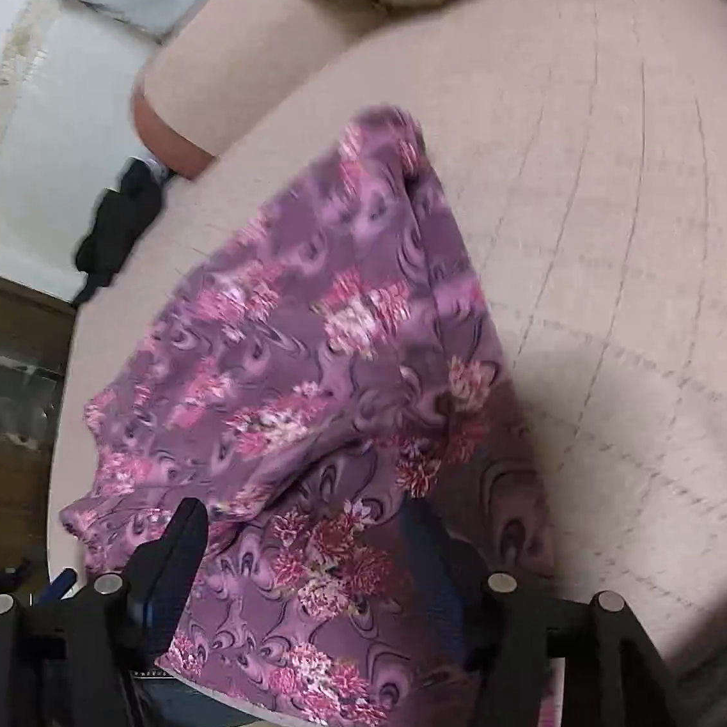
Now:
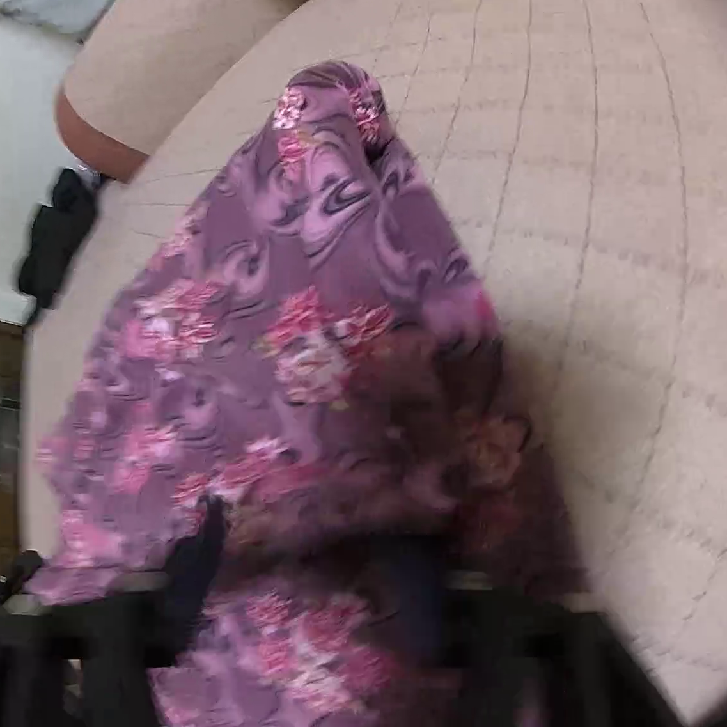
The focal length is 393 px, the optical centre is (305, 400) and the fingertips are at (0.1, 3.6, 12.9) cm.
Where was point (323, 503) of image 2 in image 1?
[348, 415]
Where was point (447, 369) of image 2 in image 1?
[443, 330]
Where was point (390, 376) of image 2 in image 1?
[404, 331]
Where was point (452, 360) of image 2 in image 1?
[448, 325]
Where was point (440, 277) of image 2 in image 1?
[448, 272]
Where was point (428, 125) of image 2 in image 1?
[455, 162]
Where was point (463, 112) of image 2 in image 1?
[483, 153]
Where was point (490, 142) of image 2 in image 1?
[500, 178]
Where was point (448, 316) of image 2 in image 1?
[450, 297]
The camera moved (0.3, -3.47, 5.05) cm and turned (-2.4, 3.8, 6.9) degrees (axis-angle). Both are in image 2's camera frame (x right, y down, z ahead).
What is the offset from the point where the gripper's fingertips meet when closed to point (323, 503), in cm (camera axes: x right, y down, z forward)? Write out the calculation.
In image 1: (348, 415)
Lens distortion: small
Corrected for the turn = (348, 415) rotated by (2.4, -3.8, -6.9) degrees = (322, 395)
Disparity in y = 395 - 503 = -108 px
Pixels from centre = 395 - 400 = -5 px
Depth = (focal length × move down - pixels from centre × move ahead) / disparity = (393 × (-3.47) - (-5) × 5.05) / (-108) = (-1363.71 - (-25.25)) / (-108) = -1338.46 / (-108) = 12.4 cm
Right of the camera = (x - centre x) × depth / focal length = (323 - 305) × 12.4 / 393 = 0.6 cm
Down from the camera = (y - centre y) × depth / focal length = (503 - 400) × 12.4 / 393 = 3.2 cm
Offset = (right, down, depth) - fingertips = (0.6, 3.2, 12.4) - (0.1, 3.6, 12.9) = (0.5, -0.4, -0.5) cm
Would the fingertips close on that exact spot? yes
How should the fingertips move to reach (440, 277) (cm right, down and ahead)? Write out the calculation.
In image 1: (448, 272)
Lens distortion: too large to triangulate
Depth by eye ≈ 11.6 cm
Right of the camera ≈ 4.3 cm
Down from the camera ≈ -3.9 cm
Offset = (right, down, depth) - fingertips = (4.3, -3.9, 11.6) - (0.1, 3.6, 12.9) = (4.2, -7.5, -1.3) cm
Would the fingertips close on that exact spot? no
